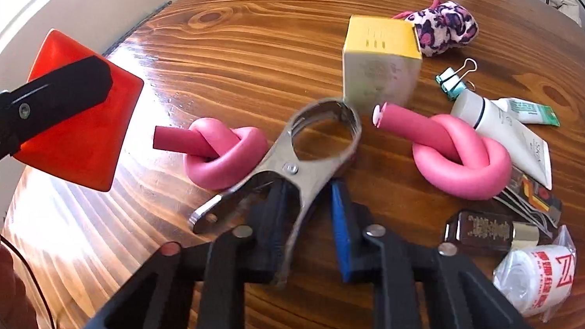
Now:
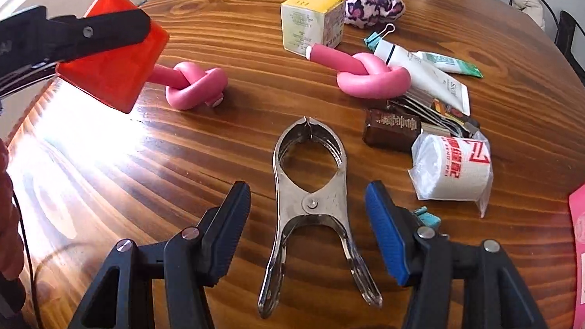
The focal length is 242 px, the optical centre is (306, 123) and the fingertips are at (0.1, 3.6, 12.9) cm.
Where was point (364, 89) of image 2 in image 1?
[456, 185]
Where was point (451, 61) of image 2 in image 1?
[533, 109]
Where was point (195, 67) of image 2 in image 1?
[220, 126]
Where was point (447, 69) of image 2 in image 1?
[530, 120]
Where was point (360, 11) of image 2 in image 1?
[430, 37]
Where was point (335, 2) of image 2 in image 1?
[411, 32]
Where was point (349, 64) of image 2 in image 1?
[432, 134]
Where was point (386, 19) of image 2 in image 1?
[458, 45]
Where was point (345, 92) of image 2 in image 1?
[428, 180]
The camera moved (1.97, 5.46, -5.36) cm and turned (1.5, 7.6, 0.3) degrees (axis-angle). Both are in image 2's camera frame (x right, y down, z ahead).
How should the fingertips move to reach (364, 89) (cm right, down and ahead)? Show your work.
In image 1: (456, 185)
Lens distortion: too large to triangulate
Estimated depth ≈ 15.4 cm
Right of the camera = (x - centre x) · depth / focal length = (364 - 306) · 15.4 / 242 = 3.7 cm
Down from the camera = (y - centre y) · depth / focal length = (89 - 123) · 15.4 / 242 = -2.2 cm
From the fingertips = (right, down, depth) - fingertips = (3.7, -2.2, 15.4) - (0.1, 3.6, 12.9) = (3.6, -5.8, 2.5) cm
Would closing now pinch that exact spot? no
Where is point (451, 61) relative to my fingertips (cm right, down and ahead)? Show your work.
In image 1: (533, 109)
Lens distortion: too large to triangulate
Estimated depth ≈ 21.0 cm
Right of the camera ≈ 14.8 cm
Down from the camera ≈ -6.3 cm
From the fingertips = (right, down, depth) - fingertips = (14.8, -6.3, 21.0) - (0.1, 3.6, 12.9) = (14.7, -9.9, 8.1) cm
Would closing now pinch that exact spot? no
